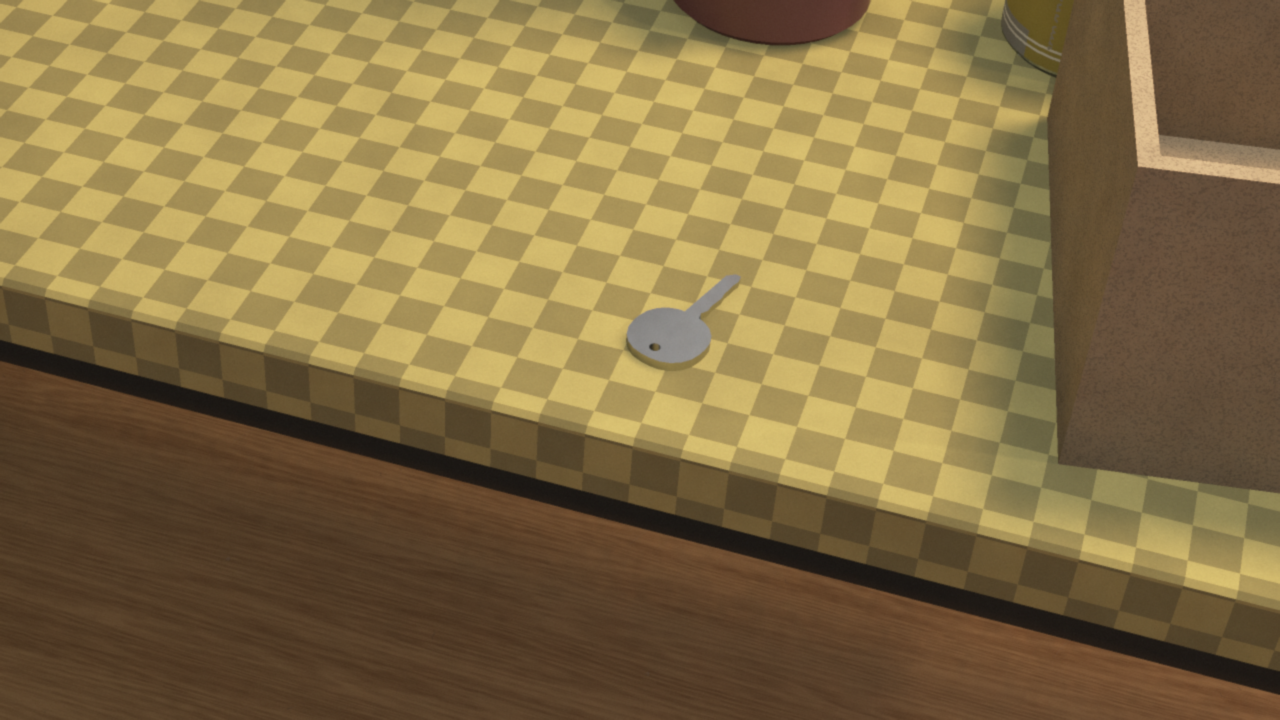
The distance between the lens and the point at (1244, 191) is 608 mm.
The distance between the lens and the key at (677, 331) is 718 mm.
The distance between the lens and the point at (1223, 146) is 823 mm.
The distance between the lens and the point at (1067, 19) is 835 mm.
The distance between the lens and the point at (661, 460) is 683 mm.
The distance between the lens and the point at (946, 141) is 819 mm.
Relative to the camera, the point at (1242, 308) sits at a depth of 635 mm.
